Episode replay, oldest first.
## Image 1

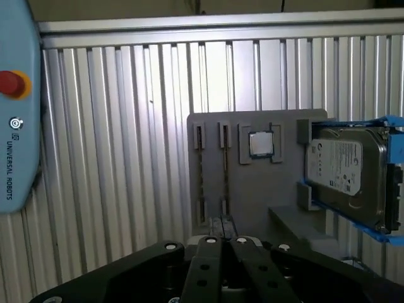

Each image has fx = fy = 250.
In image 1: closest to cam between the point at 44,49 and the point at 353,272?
the point at 353,272
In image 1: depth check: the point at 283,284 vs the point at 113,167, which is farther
the point at 113,167
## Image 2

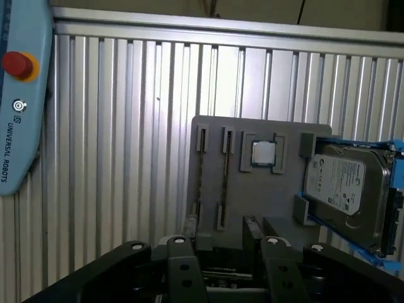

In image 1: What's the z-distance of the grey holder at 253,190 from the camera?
approx. 370 millimetres
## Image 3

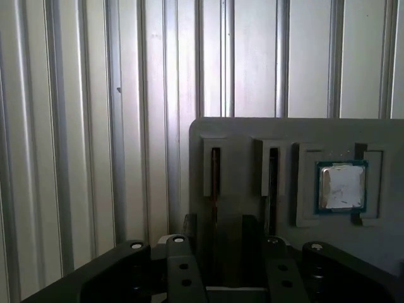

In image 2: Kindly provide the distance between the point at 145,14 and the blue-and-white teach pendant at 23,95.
approx. 192 millimetres
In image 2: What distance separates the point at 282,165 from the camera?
approx. 355 millimetres
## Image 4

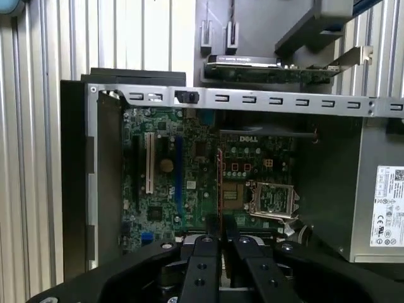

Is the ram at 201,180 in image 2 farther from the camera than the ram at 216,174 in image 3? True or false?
true
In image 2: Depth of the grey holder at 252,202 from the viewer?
approx. 370 millimetres
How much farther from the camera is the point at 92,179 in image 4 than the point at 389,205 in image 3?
31 millimetres
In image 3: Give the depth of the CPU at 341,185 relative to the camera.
approx. 167 millimetres
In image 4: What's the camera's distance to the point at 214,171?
approx. 367 millimetres
